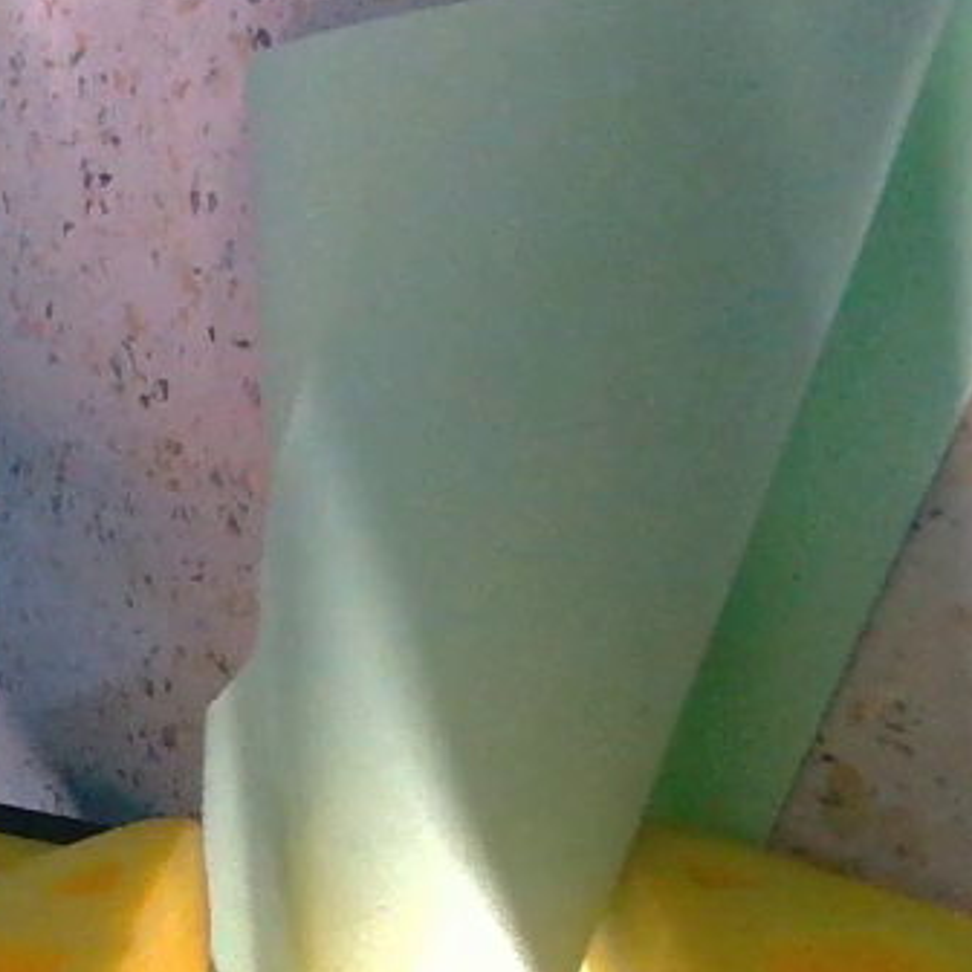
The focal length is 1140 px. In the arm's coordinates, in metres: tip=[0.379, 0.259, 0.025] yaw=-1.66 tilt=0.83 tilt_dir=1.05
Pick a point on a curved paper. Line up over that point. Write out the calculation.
Curved paper: at (608, 331)
Where the gripper would land: (438, 856)
Offset right in the image ~ 0.012 m
Offset up in the image ~ 0.045 m
Image right, in the arm's axes = (cos(yaw), sin(yaw)) = (cos(-1.66), sin(-1.66)) = (-0.089, -0.996)
Image up, in the arm's axes = (-sin(yaw), cos(yaw)) = (0.996, -0.089)
Move = offset right * image right + offset up * image up = 0.012 * (-0.089, -0.996) + 0.045 * (0.996, -0.089) = (0.044, -0.016) m
New position = tip + move = (0.379, 0.259) + (0.044, -0.016) = (0.423, 0.243) m
Length of the move = sqrt(0.044**2 + (-0.016)**2) = 0.047 m
Lined up to begin with (within 0.02 m)? 0.047 >= 0.02, so no
